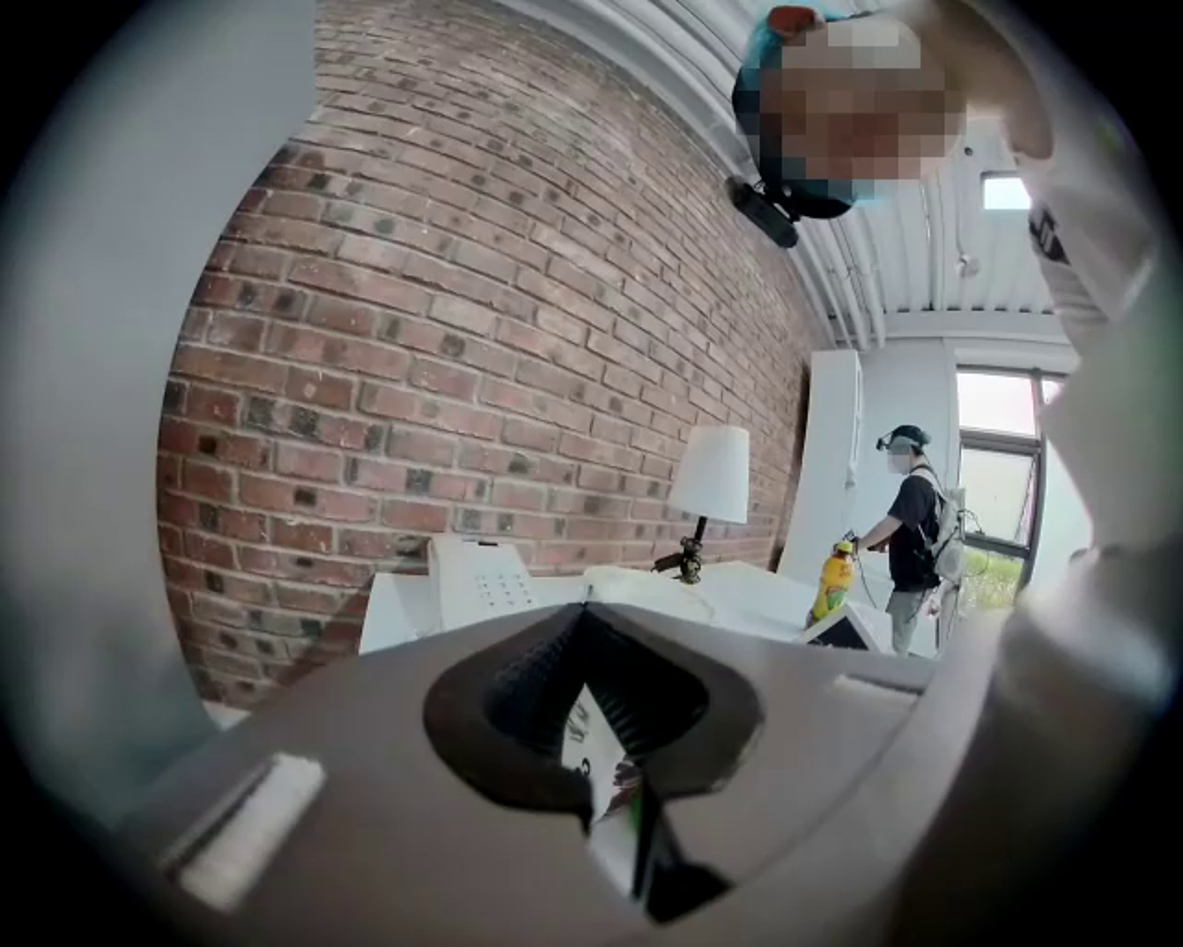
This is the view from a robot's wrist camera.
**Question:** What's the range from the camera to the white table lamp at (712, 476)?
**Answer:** 0.48 m

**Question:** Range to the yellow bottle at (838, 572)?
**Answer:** 0.44 m

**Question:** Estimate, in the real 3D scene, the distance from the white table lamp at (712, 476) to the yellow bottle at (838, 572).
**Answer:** 0.35 m

